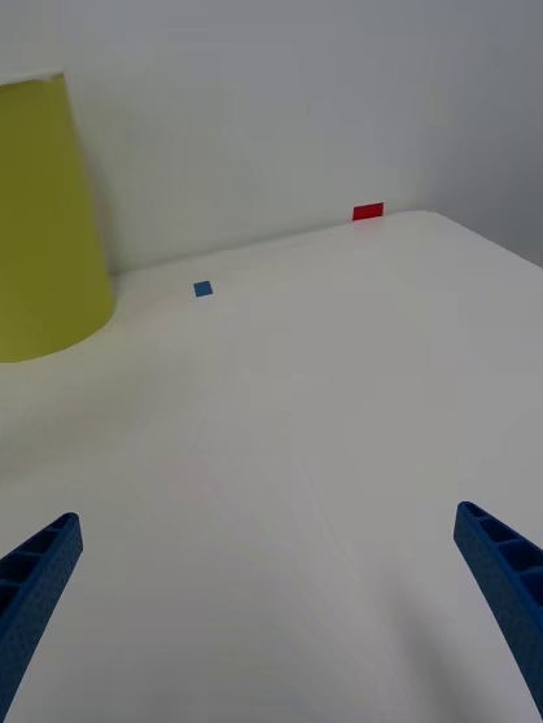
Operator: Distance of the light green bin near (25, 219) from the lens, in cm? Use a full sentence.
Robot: Seen from the camera, the light green bin near (25, 219) lies at a depth of 43.0 centimeters.
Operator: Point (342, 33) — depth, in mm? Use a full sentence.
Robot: From where the picture was taken, point (342, 33) is about 575 millimeters away.
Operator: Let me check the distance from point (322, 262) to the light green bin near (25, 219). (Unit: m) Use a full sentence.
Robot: The vector from point (322, 262) to the light green bin near (25, 219) has a length of 0.321 meters.
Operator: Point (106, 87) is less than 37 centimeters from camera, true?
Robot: nope
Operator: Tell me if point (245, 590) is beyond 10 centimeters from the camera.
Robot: yep
